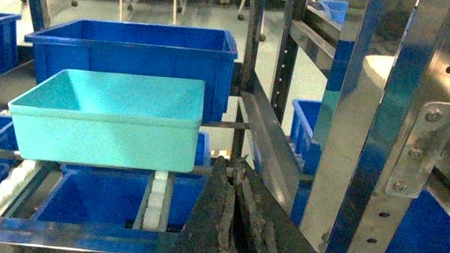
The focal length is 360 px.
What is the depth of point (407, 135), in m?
0.36
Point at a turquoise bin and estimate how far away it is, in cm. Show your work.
Position in the image: (148, 134)
Opposite edges: (11, 111), (198, 127)
Apparent size = √((198 - 11)² + (127 - 111)²) = 188 px
Real size ≈ 31.7 cm
Depth = focal length · real size / apparent size = 360 · 31.7 / 188 = 60.7 cm
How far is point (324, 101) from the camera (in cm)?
35.1
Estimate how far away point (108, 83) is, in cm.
82.3
